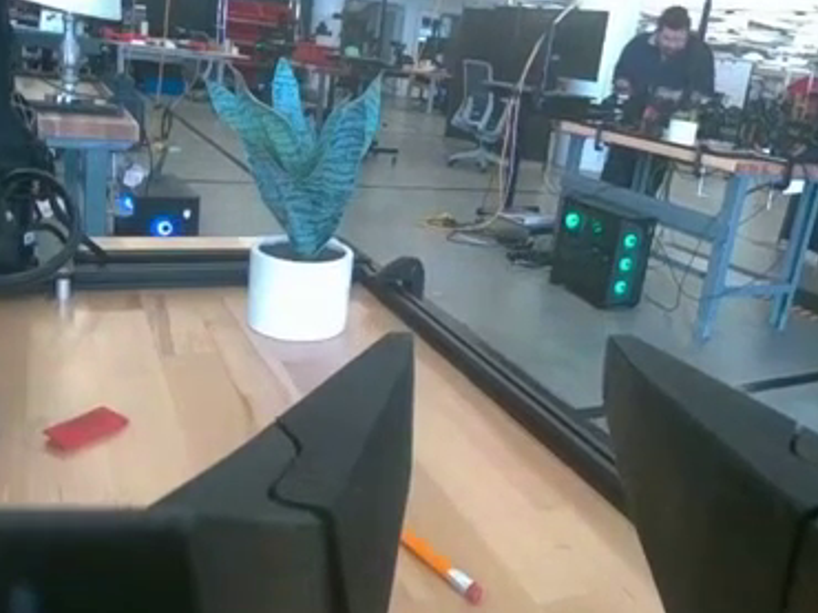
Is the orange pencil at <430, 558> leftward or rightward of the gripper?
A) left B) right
A
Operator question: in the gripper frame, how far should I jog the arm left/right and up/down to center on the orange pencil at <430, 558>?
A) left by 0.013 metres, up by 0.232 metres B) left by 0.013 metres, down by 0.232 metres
B
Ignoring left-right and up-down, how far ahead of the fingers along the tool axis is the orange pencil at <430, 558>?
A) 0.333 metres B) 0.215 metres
B
